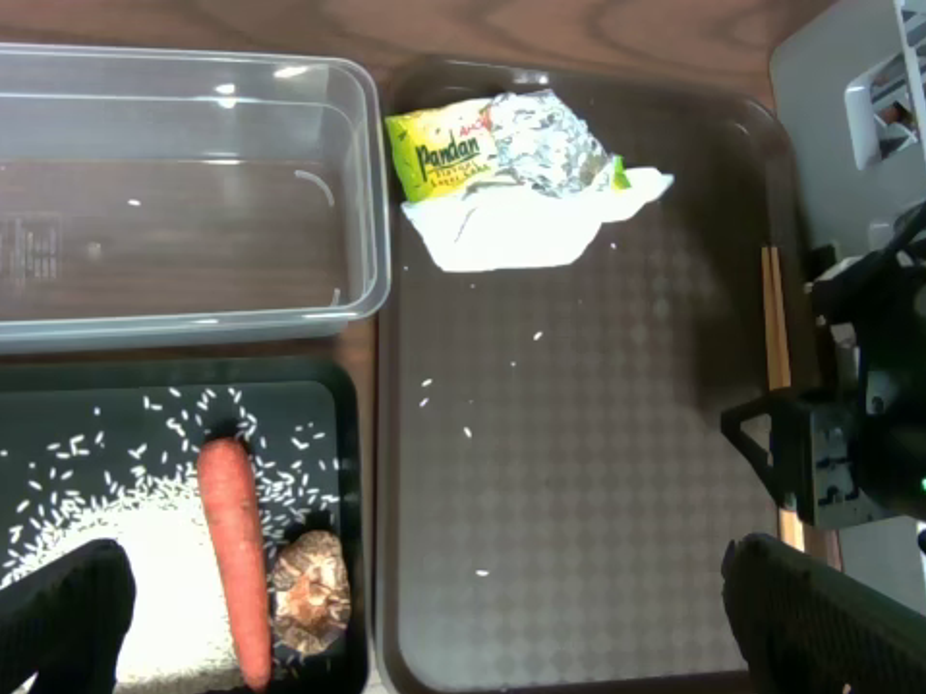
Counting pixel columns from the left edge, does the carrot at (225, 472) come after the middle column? no
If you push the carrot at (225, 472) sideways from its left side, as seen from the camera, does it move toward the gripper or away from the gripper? toward the gripper
